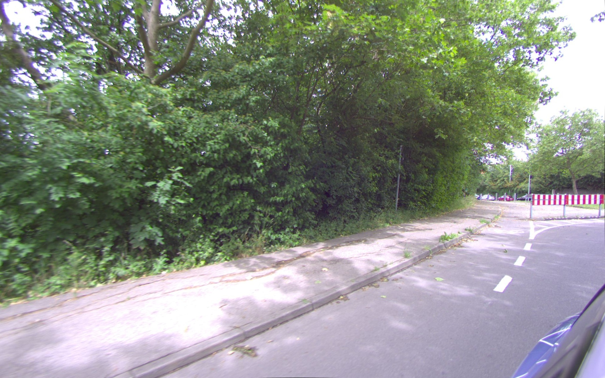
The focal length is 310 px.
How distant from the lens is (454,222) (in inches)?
443

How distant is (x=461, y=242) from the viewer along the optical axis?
7982 mm

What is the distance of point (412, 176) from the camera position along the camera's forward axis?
41.8ft

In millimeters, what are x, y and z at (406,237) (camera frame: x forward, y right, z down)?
(7756, 2666, 1246)

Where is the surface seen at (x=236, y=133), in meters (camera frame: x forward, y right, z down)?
(5.94, -1.17, -0.96)

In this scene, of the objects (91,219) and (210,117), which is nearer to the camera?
(91,219)

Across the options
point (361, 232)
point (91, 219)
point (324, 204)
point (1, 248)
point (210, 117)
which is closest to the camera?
point (1, 248)

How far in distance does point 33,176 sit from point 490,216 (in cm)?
1623

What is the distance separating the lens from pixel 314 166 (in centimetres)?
918

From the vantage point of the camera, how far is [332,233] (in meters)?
7.83

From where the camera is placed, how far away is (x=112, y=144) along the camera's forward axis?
15.5 feet

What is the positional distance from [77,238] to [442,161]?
1378cm

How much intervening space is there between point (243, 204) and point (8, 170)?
3.52 metres

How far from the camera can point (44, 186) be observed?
12.7 ft

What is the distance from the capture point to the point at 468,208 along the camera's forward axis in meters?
18.7

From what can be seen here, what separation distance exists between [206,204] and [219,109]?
1.79m

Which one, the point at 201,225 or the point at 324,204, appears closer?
the point at 201,225

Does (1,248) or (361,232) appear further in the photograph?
(361,232)

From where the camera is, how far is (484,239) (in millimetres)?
8627

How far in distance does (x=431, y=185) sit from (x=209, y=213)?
37.3 ft

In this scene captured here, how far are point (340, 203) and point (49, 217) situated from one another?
6944 mm

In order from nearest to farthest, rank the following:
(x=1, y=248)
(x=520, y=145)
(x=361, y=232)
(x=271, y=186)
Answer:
(x=1, y=248)
(x=271, y=186)
(x=361, y=232)
(x=520, y=145)

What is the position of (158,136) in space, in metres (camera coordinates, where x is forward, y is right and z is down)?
(4.85, -2.16, -0.73)
